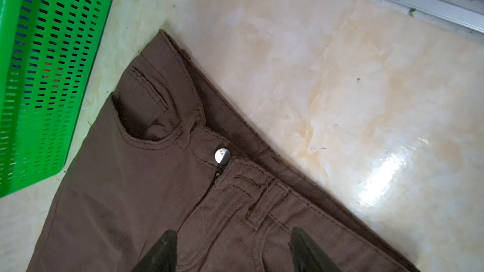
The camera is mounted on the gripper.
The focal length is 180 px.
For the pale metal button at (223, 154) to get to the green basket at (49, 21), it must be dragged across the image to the left.
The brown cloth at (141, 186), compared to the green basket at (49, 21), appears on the right side in the image.
